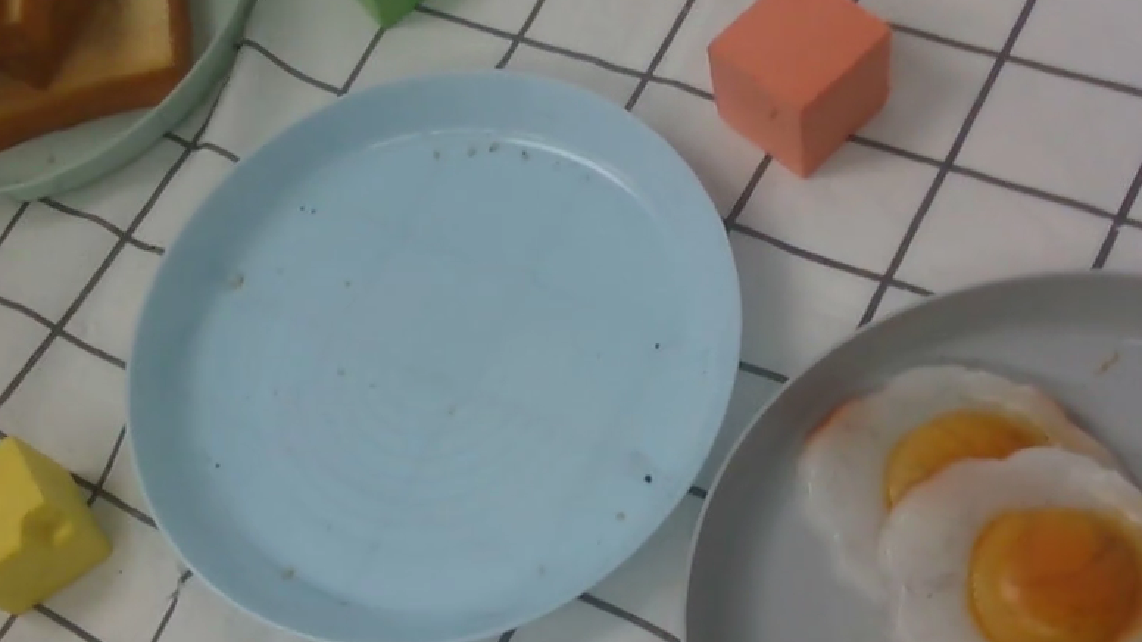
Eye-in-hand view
Which object is smaller, the light blue plate @ (437,349) or the yellow block @ (12,526), in terms of real physical size? Answer: yellow block
So if the light blue plate @ (437,349) were to go to where the yellow block @ (12,526) is, what's that move in the camera's left/right, up/down and forward/back? Use mm. No need to be exact. Answer: left by 125 / down by 53 / back by 19
Given the location of the yellow block @ (12,526), what camera-frame translation (left/right, up/down, forward/back) would bring the salmon block @ (802,52) to it? Use mm. No need to be exact. Answer: left by 227 / down by 134 / forward by 19
